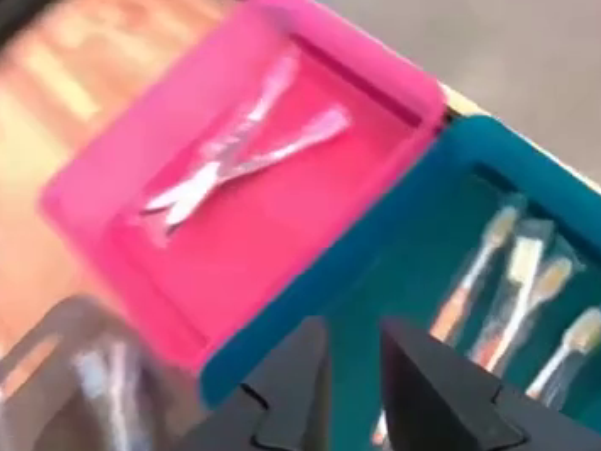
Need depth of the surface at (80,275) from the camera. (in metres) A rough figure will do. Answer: Maybe 0.45 m.
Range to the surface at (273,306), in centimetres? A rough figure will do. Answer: 34 cm from the camera.
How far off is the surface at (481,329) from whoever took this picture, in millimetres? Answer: I'd say 354 mm.
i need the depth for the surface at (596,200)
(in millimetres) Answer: 319 mm from the camera.
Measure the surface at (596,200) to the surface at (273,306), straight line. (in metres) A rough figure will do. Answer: My estimate is 0.20 m.
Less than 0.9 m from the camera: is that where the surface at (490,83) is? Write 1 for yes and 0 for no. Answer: 0
